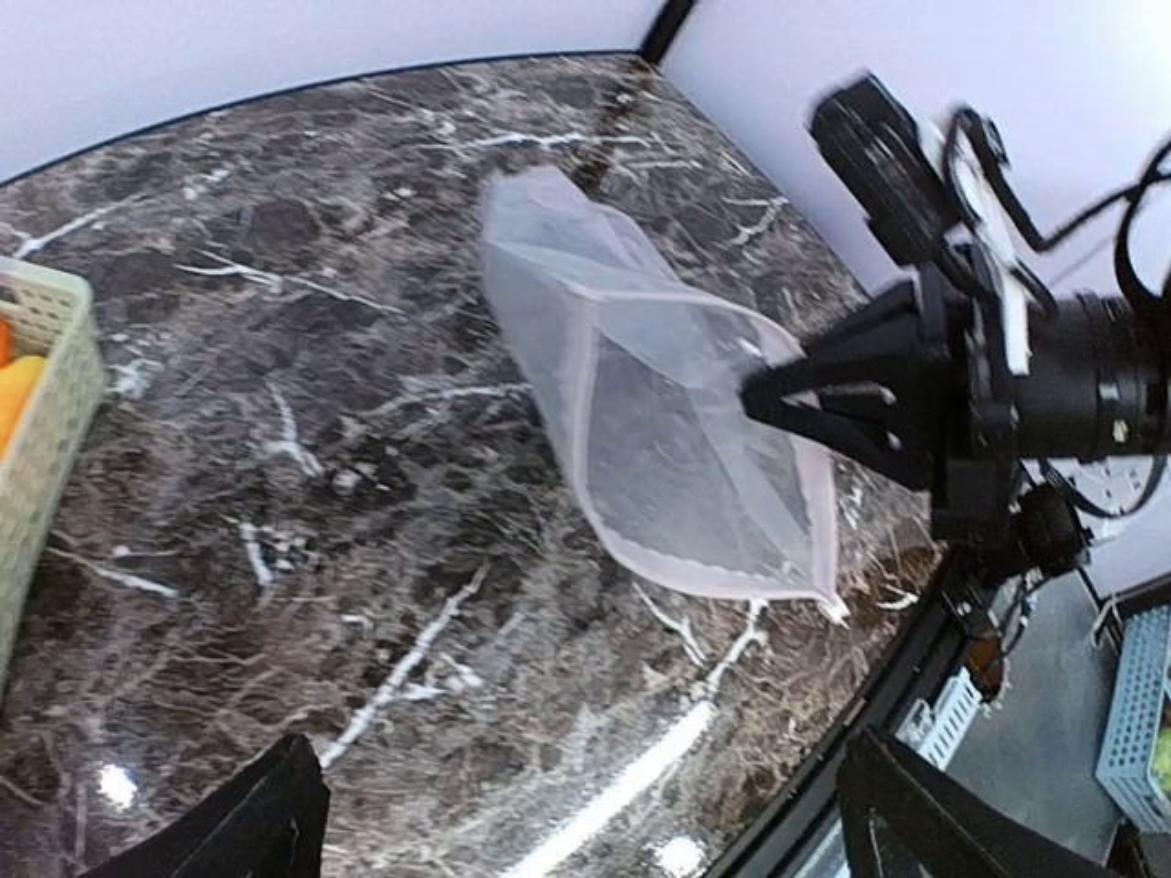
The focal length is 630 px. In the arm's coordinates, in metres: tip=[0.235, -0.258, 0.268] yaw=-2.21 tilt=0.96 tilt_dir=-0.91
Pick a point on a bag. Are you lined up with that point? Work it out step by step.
Bag: pixel (709, 502)
Where the gripper would land, going straight down: (410, 754)
Gap right in the image: about 0.090 m
Gap up in the image: about 0.098 m
Image right, in the arm's axes = (cos(yaw), sin(yaw)) = (cos(-2.21), sin(-2.21)) = (-0.597, -0.803)
Image up, in the arm's axes = (-sin(yaw), cos(yaw)) = (0.803, -0.597)
Move = gap right * image right + gap up * image up = 0.090 * (-0.597, -0.803) + 0.098 * (0.803, -0.597) = (0.025, -0.131) m
Goal = tip + move = (0.235, -0.258) + (0.025, -0.131) = (0.260, -0.389) m
Length of the move = sqrt(0.025^2 + (-0.131)^2) = 0.133 m
Lined up (within 0.02 m)? 0.133 >= 0.02, so no
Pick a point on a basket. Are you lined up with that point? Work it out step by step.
Basket: pixel (42, 300)
Where the gripper would land, going straight down: (410, 754)
Gap right in the image: about -0.249 m
Gap up in the image: about 0.199 m
Image right, in the arm's axes = (cos(yaw), sin(yaw)) = (cos(-2.21), sin(-2.21)) = (-0.597, -0.803)
Image up, in the arm's axes = (-sin(yaw), cos(yaw)) = (0.803, -0.597)
Move = gap right * image right + gap up * image up = -0.249 * (-0.597, -0.803) + 0.199 * (0.803, -0.597) = (0.308, 0.081) m
Goal = tip + move = (0.235, -0.258) + (0.308, 0.081) = (0.543, -0.177) m
Length of the move = sqrt(0.308^2 + 0.081^2) = 0.318 m
Lined up (within 0.02 m)? 0.318 >= 0.02, so no
